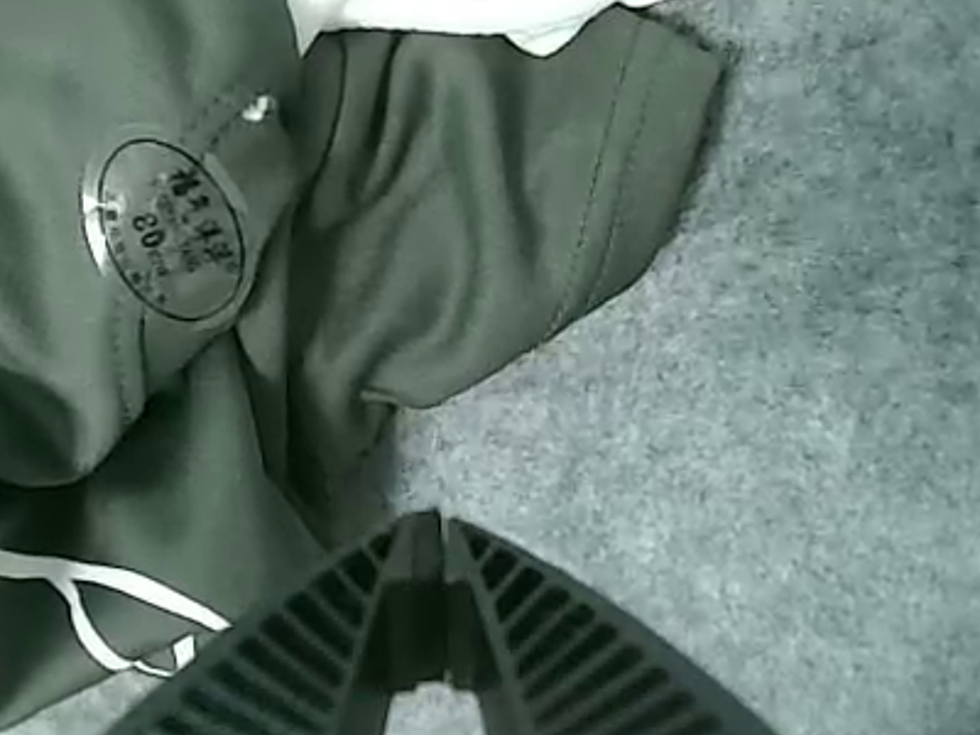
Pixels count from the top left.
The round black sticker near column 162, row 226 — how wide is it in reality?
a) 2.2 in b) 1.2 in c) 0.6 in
b

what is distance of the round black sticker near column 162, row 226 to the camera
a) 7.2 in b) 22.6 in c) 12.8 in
a

